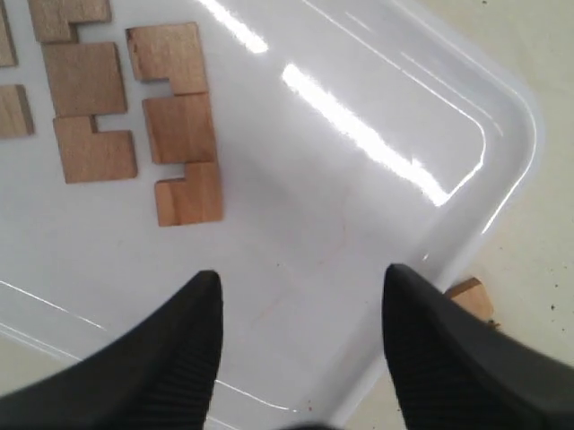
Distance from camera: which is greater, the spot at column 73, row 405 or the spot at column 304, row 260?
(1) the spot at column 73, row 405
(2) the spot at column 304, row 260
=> 2
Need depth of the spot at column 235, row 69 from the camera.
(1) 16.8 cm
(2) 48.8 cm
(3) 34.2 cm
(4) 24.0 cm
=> 1
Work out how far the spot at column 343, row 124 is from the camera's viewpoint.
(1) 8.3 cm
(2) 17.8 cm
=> 2
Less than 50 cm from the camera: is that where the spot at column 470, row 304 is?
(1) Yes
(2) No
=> 1
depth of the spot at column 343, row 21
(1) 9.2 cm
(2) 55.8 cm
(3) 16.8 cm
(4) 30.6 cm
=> 3
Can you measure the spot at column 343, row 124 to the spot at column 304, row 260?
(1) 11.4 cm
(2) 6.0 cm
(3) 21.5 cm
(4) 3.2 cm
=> 2
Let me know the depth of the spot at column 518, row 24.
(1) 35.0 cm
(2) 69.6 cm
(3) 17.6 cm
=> 3
